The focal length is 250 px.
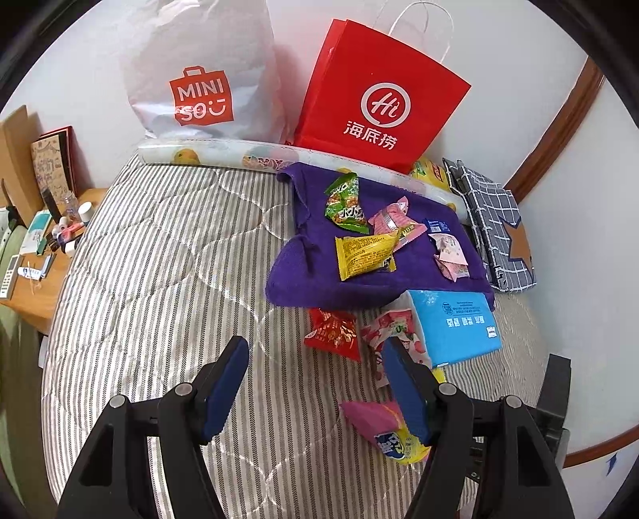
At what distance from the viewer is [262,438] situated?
0.18 meters

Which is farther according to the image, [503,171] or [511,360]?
[503,171]

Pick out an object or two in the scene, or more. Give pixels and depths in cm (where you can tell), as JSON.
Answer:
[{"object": "pink-and-white candy bag", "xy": [393, 331]}, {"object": "purple towel", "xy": [292, 272], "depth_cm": 23.2}]

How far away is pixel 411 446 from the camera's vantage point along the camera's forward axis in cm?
16.0

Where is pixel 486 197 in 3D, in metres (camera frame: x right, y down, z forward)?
(0.437, -0.206, 0.490)

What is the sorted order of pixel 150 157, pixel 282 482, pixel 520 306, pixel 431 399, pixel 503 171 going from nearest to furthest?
pixel 431 399 → pixel 282 482 → pixel 150 157 → pixel 520 306 → pixel 503 171

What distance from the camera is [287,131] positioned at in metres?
0.40

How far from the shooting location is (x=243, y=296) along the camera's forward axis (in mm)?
244

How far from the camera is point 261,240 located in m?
0.29

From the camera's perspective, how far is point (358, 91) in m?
0.29

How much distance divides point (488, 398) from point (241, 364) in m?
0.36

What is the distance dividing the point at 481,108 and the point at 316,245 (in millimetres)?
549

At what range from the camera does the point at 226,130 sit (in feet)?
0.98

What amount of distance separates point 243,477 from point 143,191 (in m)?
0.36

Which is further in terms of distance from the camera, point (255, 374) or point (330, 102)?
point (330, 102)

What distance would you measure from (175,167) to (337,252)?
11.13 inches

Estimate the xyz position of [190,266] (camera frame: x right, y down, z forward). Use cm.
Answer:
(-13.6, -1.3, 24.3)

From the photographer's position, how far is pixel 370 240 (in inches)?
10.88
